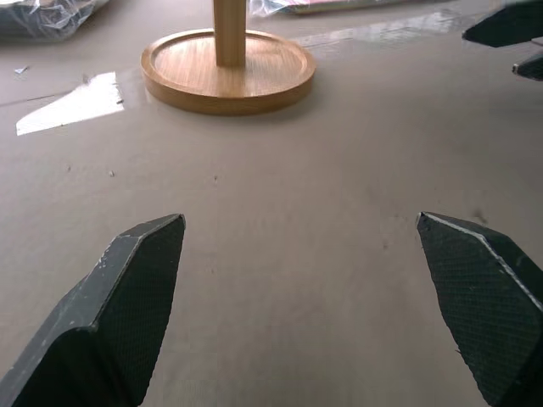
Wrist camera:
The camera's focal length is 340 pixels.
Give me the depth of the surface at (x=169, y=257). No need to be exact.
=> Estimated at 9 centimetres.
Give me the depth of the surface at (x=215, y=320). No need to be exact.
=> Estimated at 12 centimetres.
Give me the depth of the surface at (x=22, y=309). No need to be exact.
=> Estimated at 12 centimetres.
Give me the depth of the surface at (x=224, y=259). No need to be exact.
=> Estimated at 14 centimetres.
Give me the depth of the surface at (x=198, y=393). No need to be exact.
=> Estimated at 10 centimetres.
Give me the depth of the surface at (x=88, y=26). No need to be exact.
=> Estimated at 32 centimetres.
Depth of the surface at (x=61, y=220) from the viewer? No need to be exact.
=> Maybe 15 centimetres.
